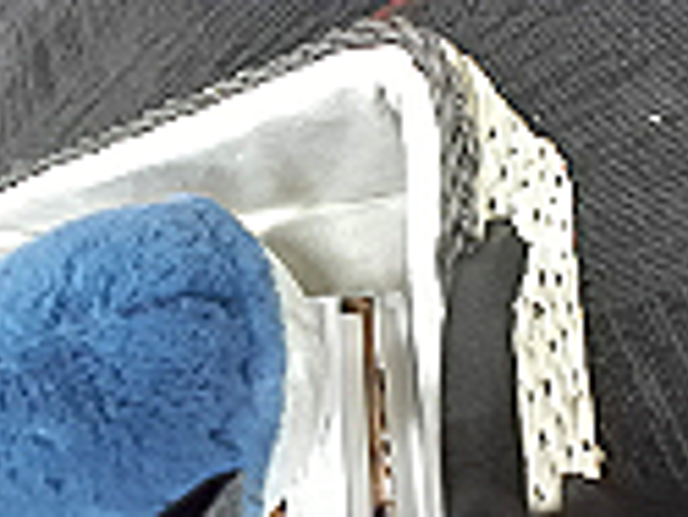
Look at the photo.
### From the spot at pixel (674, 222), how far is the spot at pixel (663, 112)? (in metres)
0.059 m.

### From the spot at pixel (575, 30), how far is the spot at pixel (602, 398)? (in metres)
0.212 m.

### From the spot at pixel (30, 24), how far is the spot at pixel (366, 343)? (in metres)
0.686 m.

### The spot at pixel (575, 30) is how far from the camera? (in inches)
11.3 in.

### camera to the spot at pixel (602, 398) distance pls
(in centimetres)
26.7 cm.

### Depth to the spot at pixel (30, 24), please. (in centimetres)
64.3 cm.

